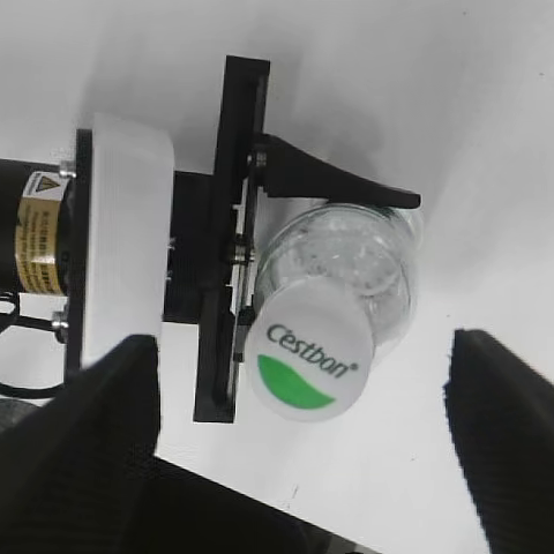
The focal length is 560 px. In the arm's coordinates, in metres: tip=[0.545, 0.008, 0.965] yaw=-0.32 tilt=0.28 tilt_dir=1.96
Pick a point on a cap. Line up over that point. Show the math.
Cap: at (306, 354)
Spot straight below the gripper: (315, 350)
Offset right in the picture ≈ -0.003 m
Offset up in the picture ≈ -0.002 m
Picture right, in the arm's axes = (cos(yaw), sin(yaw)) = (cos(-0.32), sin(-0.32)) = (0.949, -0.315)
Picture up, in the arm's axes = (-sin(yaw), cos(yaw)) = (0.315, 0.949)
Move = offset right × picture right + offset up × picture up = -0.003 × (0.949, -0.315) + (-0.002) × (0.315, 0.949) = (-0.003, -0.001) m
Goal = tip + move = (0.545, 0.008) + (-0.003, -0.001) = (0.542, 0.007) m
Length of the move = √((-0.003)² + (-0.001)²) = 0.003 m
Lined up before the move (within 0.02 m)? 0.003 < 0.02, so yes
